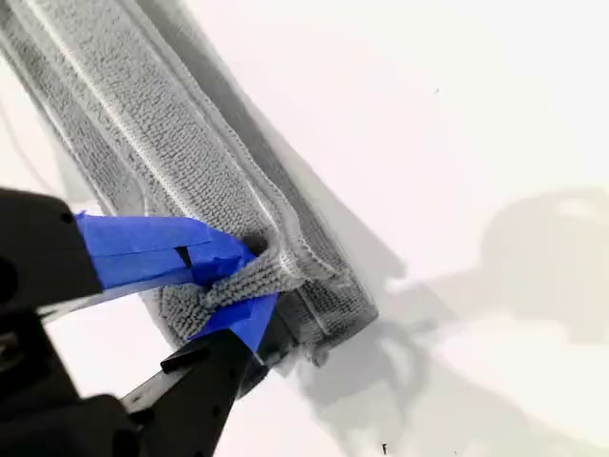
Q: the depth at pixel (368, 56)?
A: roughly 0.166 m
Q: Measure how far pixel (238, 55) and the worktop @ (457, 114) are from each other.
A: roughly 0.093 m
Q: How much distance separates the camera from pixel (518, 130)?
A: roughly 0.151 m
